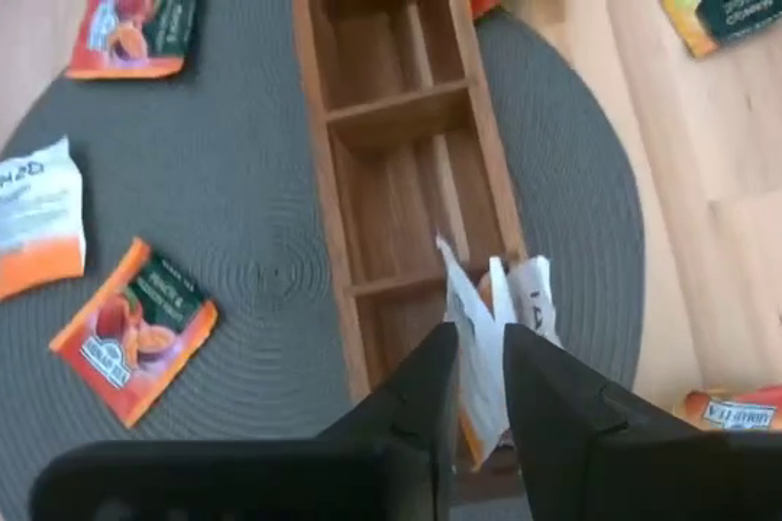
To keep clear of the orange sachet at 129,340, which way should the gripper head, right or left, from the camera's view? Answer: Right
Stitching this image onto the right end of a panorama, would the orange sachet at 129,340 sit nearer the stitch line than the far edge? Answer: Yes
